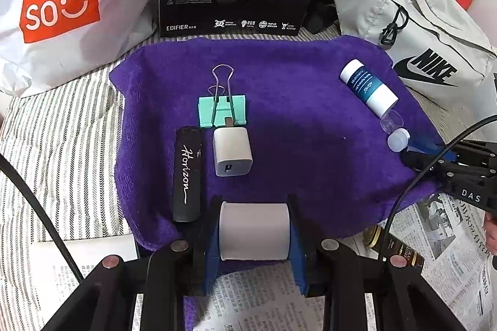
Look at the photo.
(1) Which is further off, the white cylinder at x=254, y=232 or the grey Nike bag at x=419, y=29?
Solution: The grey Nike bag.
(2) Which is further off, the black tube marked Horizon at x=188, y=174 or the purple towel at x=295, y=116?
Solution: The purple towel.
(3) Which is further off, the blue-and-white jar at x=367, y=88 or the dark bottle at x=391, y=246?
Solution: The blue-and-white jar.
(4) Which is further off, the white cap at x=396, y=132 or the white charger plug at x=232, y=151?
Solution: The white cap.
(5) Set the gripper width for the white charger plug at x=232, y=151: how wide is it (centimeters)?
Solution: Around 2.7cm.
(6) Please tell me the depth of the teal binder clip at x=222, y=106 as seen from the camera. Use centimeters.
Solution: Around 19.8cm.
